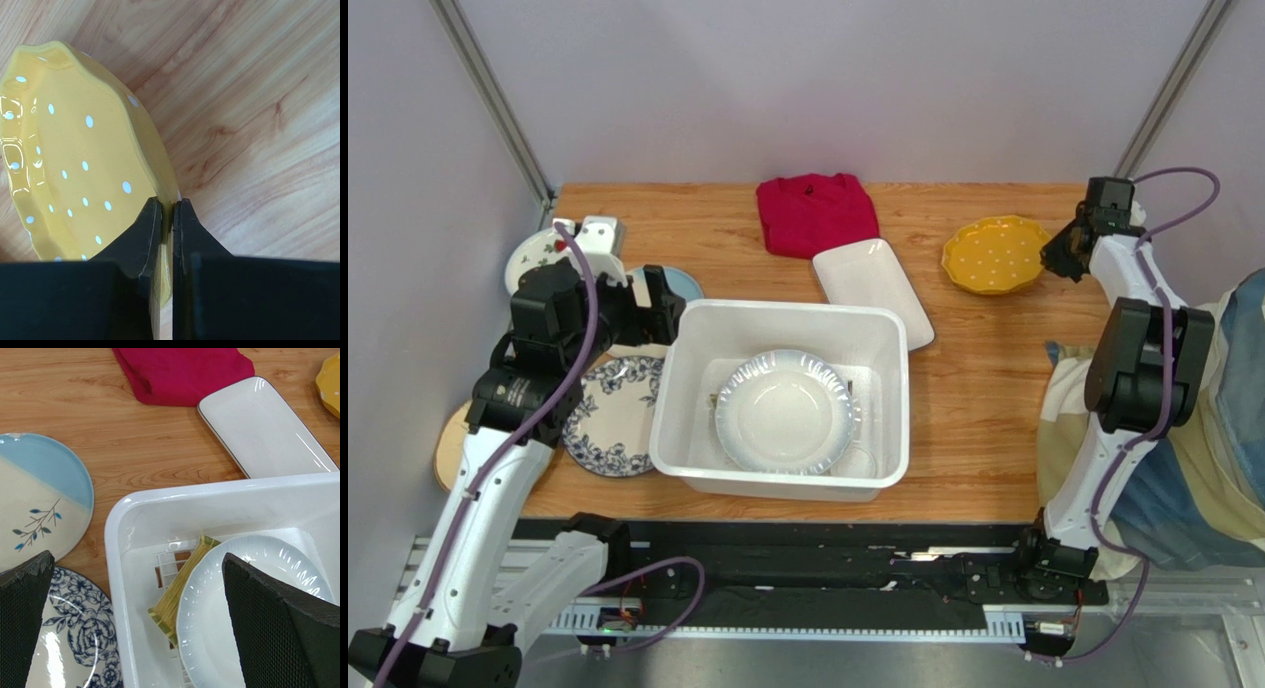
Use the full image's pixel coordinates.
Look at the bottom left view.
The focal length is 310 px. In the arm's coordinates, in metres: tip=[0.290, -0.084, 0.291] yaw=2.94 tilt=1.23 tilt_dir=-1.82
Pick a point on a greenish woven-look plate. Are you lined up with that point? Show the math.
Greenish woven-look plate: at (181, 585)
Spot straight below the gripper: (118, 590)
Gap right in the image ≈ 0.085 m
Gap up in the image ≈ 0.023 m
Image right, in the arm's axes = (cos(yaw), sin(yaw)) = (cos(2.94), sin(2.94)) = (-0.980, 0.200)
Image up, in the arm's axes = (-sin(yaw), cos(yaw)) = (-0.200, -0.980)
Move = gap right × image right + gap up × image up = 0.085 × (-0.980, 0.200) + 0.023 × (-0.200, -0.980) = (-0.088, -0.006) m
New position = tip + move = (0.290, -0.084) + (-0.088, -0.006) = (0.202, -0.090) m
Length of the move = √((-0.088)² + (-0.006)²) = 0.088 m
Lined up (within 0.02 m)? 0.088 ≥ 0.02, so no
